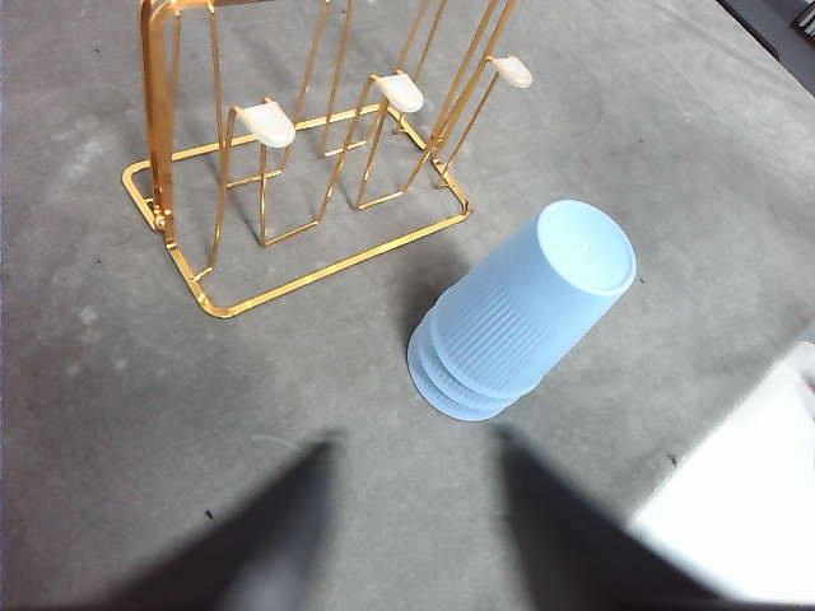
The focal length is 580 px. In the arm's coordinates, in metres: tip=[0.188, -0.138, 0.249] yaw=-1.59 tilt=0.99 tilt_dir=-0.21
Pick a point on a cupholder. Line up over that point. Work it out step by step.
Cupholder: at (159, 127)
Spot straight below the gripper: (296, 604)
Error right in the picture ≈ -0.109 m
Error up in the picture ≈ 0.207 m
Picture right, in the arm's axes = (cos(yaw), sin(yaw)) = (cos(-1.59), sin(-1.59)) = (-0.019, -1.000)
Picture up, in the arm's axes = (-sin(yaw), cos(yaw)) = (1.000, -0.019)
Move = error right · picture right + error up · picture up = -0.109 · (-0.019, -1.000) + 0.207 · (1.000, -0.019) = (0.209, 0.105) m
Target = tip + move = (0.188, -0.138) + (0.209, 0.105) = (0.397, -0.033) m
Distance to move = √(0.209² + 0.105²) = 0.234 m
Lined up already (within 0.02 m)? 0.234 ≥ 0.02, so no
